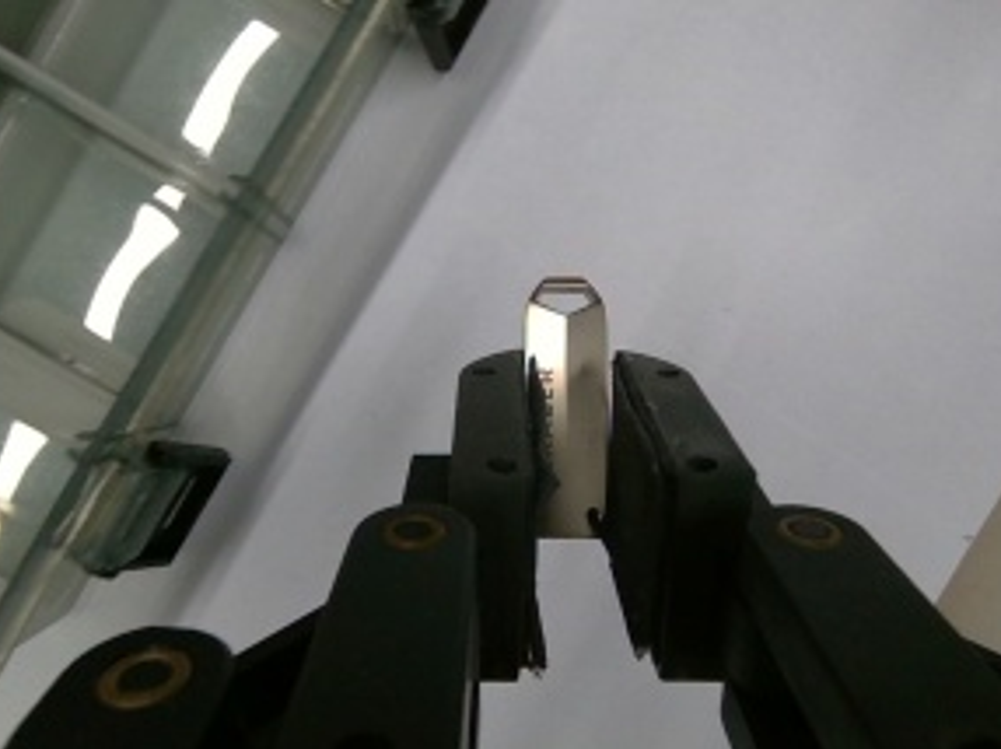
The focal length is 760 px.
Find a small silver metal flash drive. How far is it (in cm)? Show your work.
Location: (565, 306)
Endpoints: (567, 278), (567, 537)
Size in the image = 537 - 278 = 259 px
Actual size ≈ 3.6 cm
Distance = focal length · actual size / size in the image = 760 · 3.6 / 259 = 10.6 cm
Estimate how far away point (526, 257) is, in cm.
16.7
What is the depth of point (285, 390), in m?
0.165
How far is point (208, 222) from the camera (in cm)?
16.1
